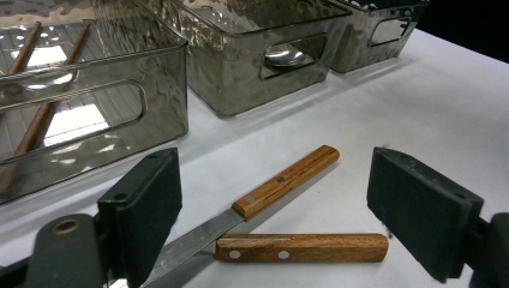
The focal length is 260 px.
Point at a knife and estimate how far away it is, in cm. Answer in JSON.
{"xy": [177, 251], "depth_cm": 13.2}
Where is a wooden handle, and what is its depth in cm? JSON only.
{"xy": [258, 199], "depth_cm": 15.9}
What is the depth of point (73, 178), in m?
0.169
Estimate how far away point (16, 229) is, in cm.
14.2
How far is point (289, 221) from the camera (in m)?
0.168
